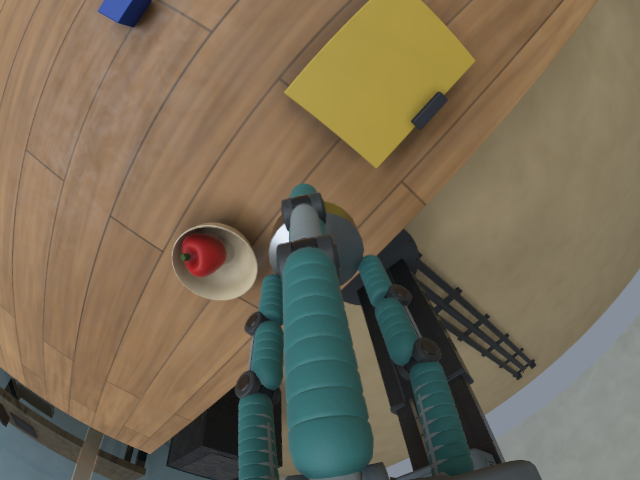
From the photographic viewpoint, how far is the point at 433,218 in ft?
4.795

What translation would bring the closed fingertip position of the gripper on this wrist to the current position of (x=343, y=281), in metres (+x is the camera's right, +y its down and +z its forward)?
(0.017, 0.015, 0.018)

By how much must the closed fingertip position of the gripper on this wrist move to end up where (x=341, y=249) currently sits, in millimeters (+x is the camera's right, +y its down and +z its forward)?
(14, -7, 0)

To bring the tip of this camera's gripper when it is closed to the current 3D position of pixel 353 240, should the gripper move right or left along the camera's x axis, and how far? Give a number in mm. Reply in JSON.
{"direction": "right", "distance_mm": 22}

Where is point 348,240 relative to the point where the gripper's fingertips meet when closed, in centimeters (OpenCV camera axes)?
(1.9, -1.2, 0.1)

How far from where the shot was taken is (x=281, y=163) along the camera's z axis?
0.450m

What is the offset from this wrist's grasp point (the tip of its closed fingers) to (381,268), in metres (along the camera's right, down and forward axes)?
(0.039, 0.005, 0.003)

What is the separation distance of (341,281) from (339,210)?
0.154 ft

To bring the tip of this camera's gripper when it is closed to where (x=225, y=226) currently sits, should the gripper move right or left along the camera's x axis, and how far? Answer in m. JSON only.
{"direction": "left", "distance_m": 0.148}

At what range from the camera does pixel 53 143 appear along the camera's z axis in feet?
1.219

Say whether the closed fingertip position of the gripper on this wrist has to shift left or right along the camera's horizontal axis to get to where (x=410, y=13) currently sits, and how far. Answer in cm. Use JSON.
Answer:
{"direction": "right", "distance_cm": 11.7}

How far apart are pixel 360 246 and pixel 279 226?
51mm

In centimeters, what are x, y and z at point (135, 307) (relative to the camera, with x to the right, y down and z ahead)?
(-41.9, 15.3, 56.6)

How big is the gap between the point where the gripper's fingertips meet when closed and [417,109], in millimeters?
287

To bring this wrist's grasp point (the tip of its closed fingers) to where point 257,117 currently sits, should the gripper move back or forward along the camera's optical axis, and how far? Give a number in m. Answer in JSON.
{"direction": "forward", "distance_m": 0.235}

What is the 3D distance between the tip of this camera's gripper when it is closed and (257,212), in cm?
33.3

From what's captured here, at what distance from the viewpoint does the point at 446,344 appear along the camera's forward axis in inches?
32.44

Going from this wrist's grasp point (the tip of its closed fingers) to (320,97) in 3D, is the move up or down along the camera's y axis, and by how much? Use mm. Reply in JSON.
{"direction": "up", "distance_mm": 189}

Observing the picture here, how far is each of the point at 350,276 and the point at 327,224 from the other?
0.140 ft

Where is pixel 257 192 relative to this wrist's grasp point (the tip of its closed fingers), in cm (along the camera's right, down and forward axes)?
(-10.1, -9.0, 29.4)
